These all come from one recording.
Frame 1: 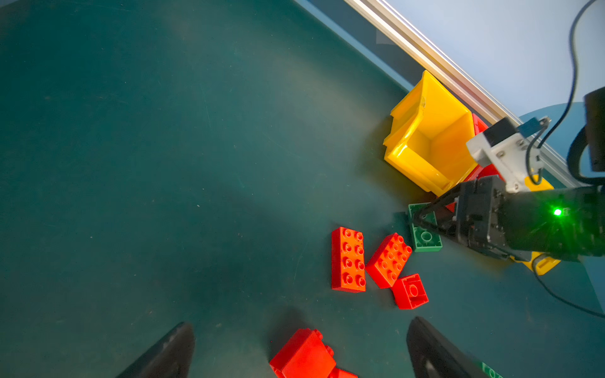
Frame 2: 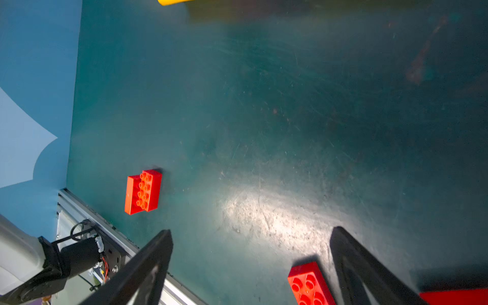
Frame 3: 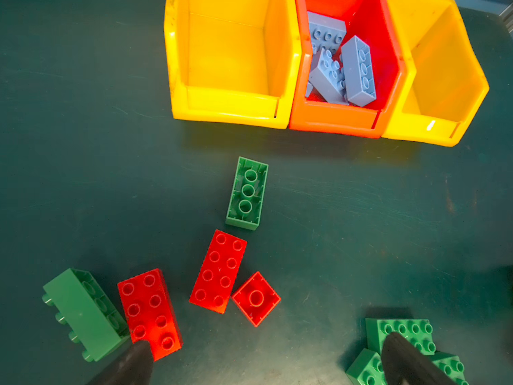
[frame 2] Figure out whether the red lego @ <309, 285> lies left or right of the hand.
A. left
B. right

B. right

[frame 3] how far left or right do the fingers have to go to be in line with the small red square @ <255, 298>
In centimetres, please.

Left 0.5 cm

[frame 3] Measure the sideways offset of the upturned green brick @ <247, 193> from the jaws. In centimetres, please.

Left 1.4 cm

